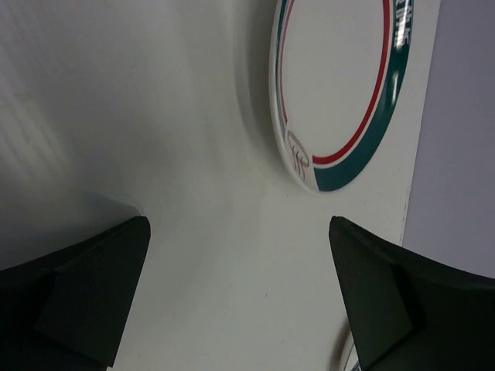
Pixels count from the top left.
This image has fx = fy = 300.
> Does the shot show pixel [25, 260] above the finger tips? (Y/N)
N
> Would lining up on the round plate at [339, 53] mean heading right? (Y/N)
Y
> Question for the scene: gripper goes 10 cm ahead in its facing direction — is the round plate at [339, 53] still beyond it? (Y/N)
Y
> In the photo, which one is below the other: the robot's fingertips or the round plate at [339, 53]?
the robot's fingertips
